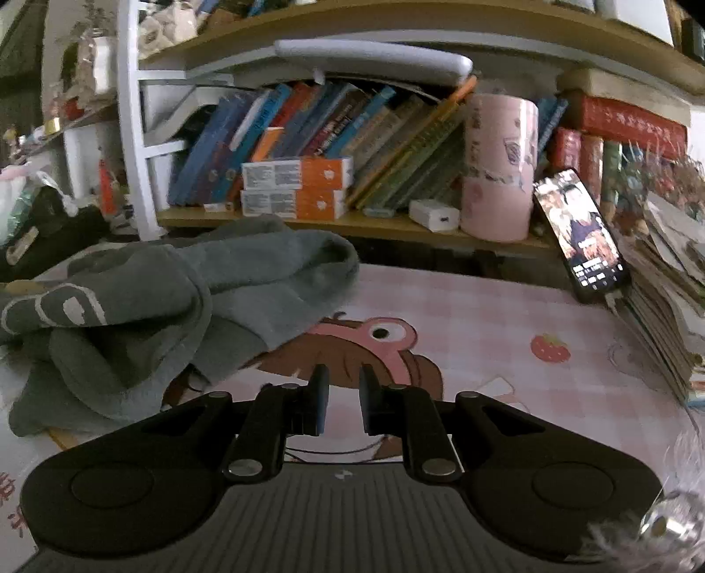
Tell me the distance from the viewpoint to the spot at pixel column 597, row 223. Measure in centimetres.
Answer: 28.9 centimeters
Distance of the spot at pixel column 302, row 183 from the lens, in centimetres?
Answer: 40.5 centimeters
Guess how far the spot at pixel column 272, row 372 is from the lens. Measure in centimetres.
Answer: 22.9 centimeters
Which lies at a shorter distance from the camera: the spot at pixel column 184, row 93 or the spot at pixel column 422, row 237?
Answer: The spot at pixel column 422, row 237
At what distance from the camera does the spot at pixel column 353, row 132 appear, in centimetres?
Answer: 40.3 centimeters
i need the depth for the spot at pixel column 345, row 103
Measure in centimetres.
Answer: 38.8 centimeters
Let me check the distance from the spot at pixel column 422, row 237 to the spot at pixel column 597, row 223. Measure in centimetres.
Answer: 21.9 centimeters
